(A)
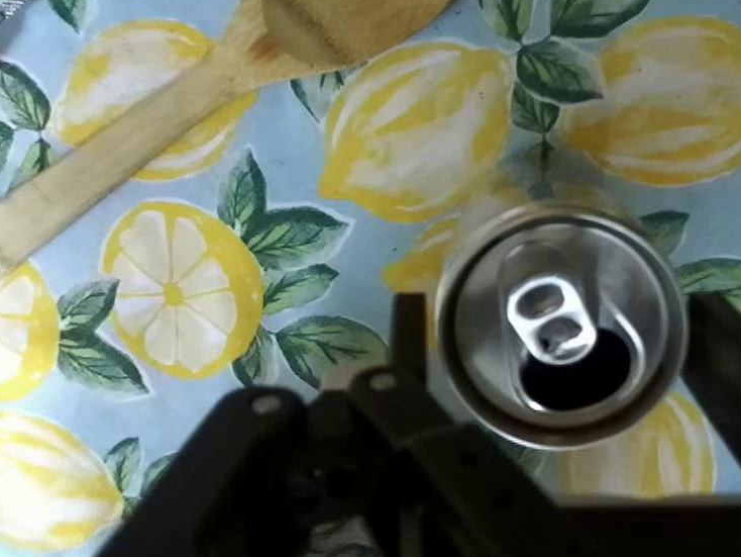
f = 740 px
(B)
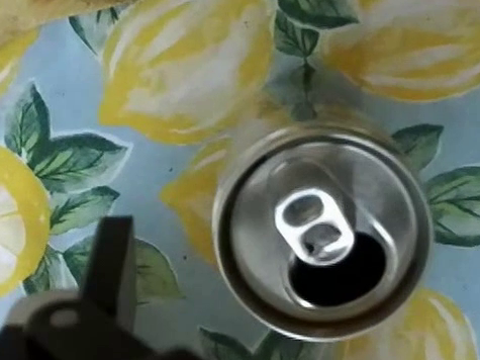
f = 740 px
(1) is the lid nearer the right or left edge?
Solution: right
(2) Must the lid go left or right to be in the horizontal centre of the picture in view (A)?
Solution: left
